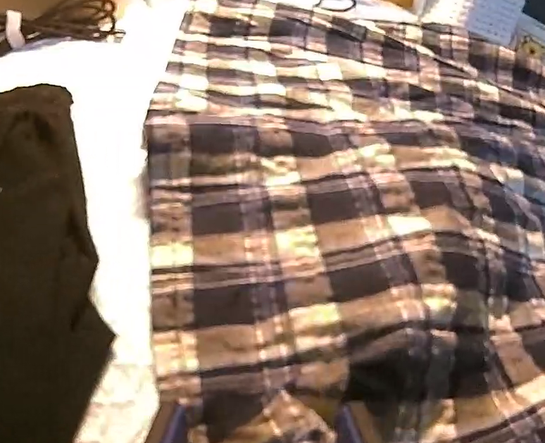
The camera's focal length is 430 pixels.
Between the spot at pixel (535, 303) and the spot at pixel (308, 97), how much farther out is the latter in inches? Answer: Relative to the camera, the spot at pixel (308, 97) is deeper than the spot at pixel (535, 303) by 3.7 inches.
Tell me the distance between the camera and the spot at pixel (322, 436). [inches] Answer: The spot at pixel (322, 436) has a depth from the camera of 4.6 inches.
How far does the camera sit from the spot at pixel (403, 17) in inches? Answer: In camera coordinates, the spot at pixel (403, 17) has a depth of 18.7 inches.
